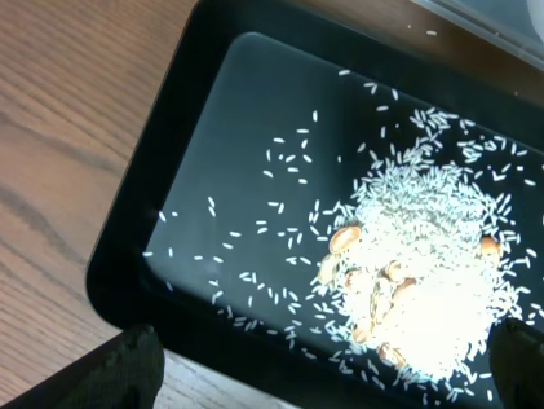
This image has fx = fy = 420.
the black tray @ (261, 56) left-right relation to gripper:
Left.
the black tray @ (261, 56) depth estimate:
25 cm.
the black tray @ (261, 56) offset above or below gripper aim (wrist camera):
4 cm up.
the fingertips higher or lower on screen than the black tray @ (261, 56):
Lower.
